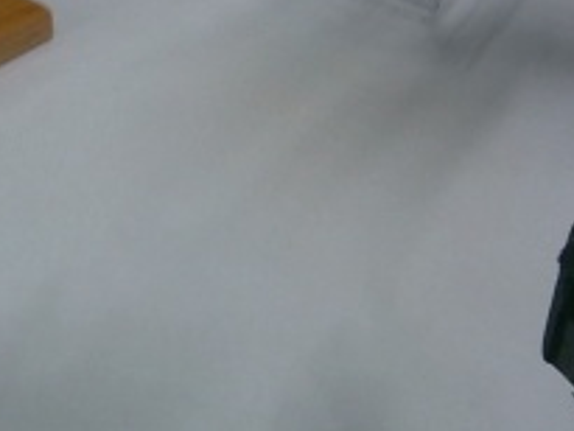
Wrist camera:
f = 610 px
Operator: What is the depth value of the spot at column 135, row 281 (cm)? Just the number.
Robot: 18.5
Operator: What's the distance from my viewpoint to the spot at column 261, row 219 (cm)? Just the number.
Robot: 21.4
Operator: Is the spot at column 306, row 12 more than 60 cm from where the picture was taken? Reply YES or NO.
Robot: NO
Operator: distance from camera to the spot at column 247, row 48 (cm)? Just the number.
Robot: 29.1
